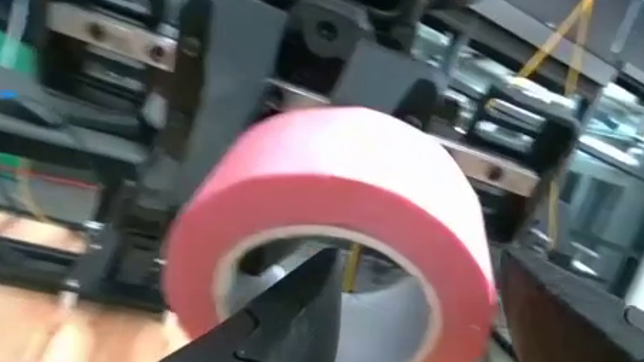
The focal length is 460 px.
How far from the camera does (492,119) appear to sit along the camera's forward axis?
0.515 feet

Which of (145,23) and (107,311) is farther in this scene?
(107,311)

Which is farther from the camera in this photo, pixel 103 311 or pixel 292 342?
pixel 103 311

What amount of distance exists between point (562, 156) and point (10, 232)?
0.675m

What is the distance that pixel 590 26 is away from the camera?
3.535 meters

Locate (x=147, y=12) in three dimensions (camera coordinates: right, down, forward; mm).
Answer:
(-59, -58, 166)

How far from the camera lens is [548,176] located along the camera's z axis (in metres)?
0.152

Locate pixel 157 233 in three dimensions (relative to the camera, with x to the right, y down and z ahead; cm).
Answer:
(-18.6, 6.0, 55.5)

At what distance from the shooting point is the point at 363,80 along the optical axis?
0.448 feet

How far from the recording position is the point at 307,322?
2.99 inches

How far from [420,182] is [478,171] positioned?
0.092m

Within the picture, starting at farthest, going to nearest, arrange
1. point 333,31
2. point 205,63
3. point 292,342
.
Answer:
point 333,31
point 205,63
point 292,342

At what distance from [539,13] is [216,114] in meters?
3.949

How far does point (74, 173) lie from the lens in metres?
0.971

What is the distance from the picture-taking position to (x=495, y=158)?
15.8 cm

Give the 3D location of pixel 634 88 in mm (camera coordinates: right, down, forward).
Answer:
(2853, -850, 3850)

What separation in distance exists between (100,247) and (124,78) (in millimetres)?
492

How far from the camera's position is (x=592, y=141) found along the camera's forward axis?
13.073 feet

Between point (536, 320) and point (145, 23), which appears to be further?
point (145, 23)

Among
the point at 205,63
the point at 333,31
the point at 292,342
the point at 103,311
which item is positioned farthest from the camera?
the point at 103,311

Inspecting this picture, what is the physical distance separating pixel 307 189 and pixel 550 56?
4094 mm

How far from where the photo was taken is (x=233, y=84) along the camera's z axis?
13.0cm

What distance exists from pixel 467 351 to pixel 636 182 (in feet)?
16.582
